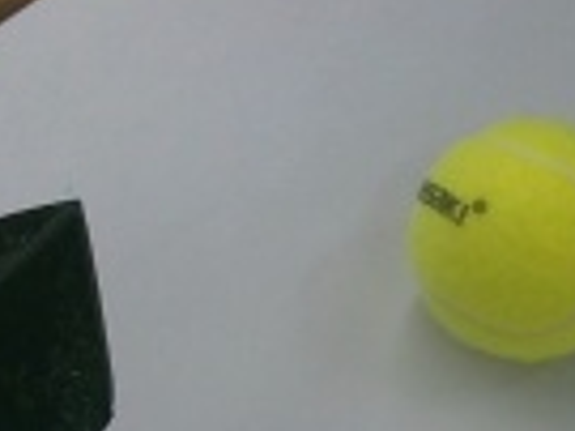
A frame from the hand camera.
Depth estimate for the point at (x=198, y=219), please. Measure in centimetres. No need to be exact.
31
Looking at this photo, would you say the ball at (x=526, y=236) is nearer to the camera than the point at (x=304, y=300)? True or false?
true
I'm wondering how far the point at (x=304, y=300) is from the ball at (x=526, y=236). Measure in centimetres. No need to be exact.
8
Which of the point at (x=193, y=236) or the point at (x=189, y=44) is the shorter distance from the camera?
point at (x=193, y=236)
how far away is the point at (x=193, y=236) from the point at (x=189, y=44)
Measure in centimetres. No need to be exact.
9
